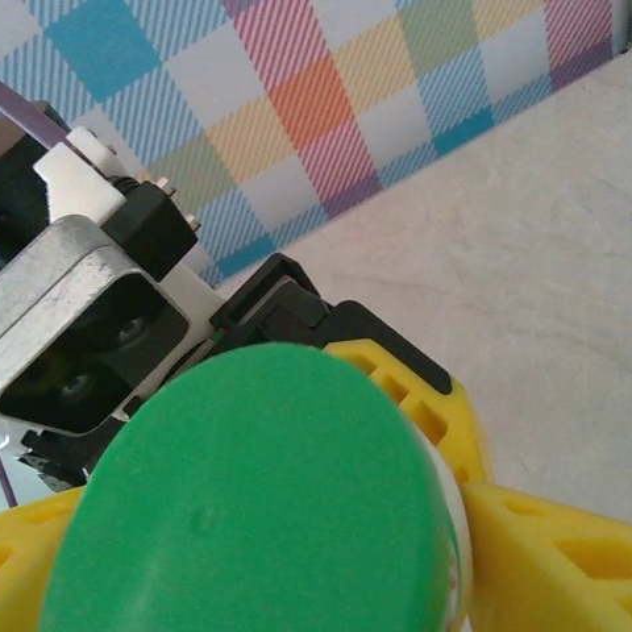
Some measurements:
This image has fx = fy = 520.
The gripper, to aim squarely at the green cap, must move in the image up.
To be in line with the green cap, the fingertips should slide 0.2 cm left.
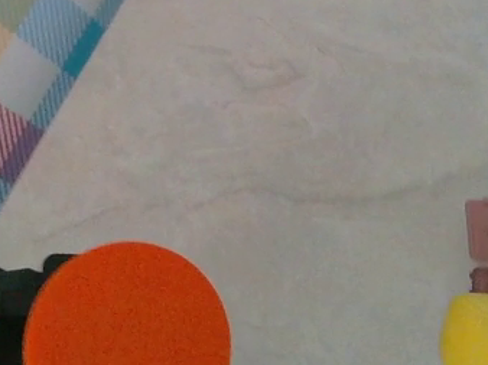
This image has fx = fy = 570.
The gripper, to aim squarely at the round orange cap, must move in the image down.
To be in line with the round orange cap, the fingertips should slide 1.3 cm left.
